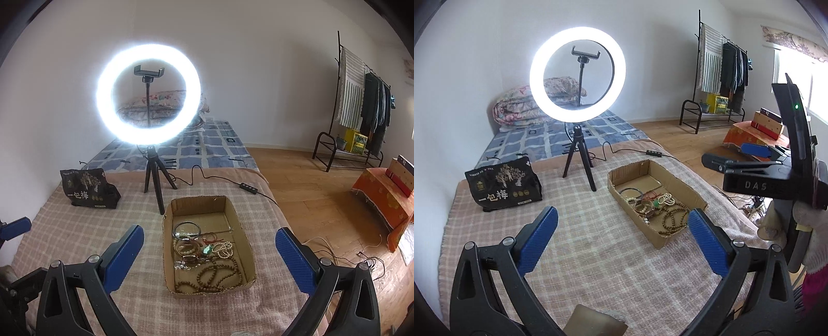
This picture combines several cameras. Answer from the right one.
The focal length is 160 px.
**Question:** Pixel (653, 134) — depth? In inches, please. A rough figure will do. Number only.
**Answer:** 68

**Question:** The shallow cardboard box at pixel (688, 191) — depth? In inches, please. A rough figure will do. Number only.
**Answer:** 16

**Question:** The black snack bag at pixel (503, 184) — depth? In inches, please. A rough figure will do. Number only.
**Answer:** 15

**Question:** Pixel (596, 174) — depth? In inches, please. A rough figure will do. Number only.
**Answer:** 22

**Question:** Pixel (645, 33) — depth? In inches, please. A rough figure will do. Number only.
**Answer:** 56

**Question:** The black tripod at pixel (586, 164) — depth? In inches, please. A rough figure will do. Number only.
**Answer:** 19

